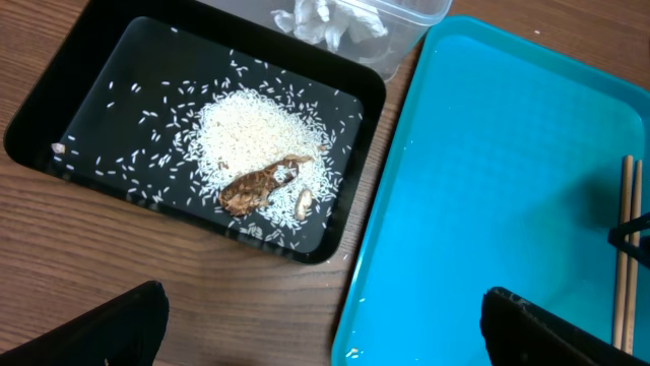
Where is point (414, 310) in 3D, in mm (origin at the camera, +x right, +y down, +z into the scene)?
(81, 116, 300)

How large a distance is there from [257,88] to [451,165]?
8.25 inches

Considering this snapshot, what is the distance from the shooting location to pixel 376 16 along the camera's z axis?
0.27m

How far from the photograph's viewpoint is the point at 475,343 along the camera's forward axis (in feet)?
0.99

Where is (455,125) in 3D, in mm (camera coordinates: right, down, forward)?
(137, -62, 349)

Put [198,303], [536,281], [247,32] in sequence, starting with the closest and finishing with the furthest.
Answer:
1. [198,303]
2. [247,32]
3. [536,281]

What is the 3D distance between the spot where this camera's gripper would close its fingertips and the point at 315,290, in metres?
0.21

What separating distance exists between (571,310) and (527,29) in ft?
1.05

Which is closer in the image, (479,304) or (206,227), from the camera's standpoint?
(206,227)

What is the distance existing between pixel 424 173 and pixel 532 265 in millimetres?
143

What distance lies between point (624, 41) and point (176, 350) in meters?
0.61

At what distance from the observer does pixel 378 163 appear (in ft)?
1.07

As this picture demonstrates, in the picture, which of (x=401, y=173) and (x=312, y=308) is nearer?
(x=312, y=308)

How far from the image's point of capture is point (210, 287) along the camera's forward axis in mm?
281

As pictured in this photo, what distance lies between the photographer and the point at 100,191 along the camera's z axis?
0.892 ft

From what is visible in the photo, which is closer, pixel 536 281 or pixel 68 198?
pixel 68 198

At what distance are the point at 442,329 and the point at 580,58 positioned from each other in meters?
0.37

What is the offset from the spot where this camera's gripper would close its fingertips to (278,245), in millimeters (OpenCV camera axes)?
(-42, 21, 200)

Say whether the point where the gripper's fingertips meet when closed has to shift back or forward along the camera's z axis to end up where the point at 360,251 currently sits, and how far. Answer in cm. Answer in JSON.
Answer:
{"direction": "forward", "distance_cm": 20.0}

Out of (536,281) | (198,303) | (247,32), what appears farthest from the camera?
(536,281)

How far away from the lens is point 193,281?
0.918ft

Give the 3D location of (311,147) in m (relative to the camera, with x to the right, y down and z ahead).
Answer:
(-0.015, -0.034, 0.317)

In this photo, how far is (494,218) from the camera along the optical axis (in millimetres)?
333

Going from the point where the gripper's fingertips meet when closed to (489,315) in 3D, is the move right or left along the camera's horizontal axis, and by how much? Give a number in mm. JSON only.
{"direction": "right", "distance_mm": 47}

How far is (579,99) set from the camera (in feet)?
1.25

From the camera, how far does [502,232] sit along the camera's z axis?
33.0 cm

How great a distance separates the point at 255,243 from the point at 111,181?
0.447 feet
